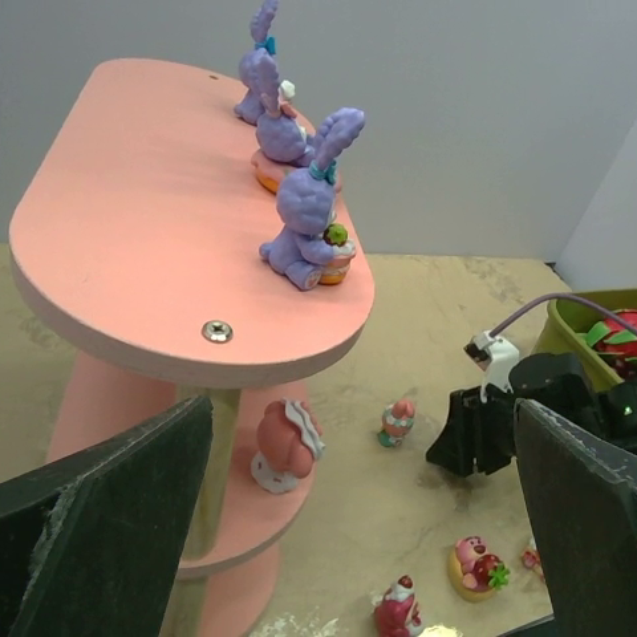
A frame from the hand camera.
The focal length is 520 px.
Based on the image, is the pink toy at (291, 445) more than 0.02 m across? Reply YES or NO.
YES.
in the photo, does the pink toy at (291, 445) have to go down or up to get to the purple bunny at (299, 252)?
Up.
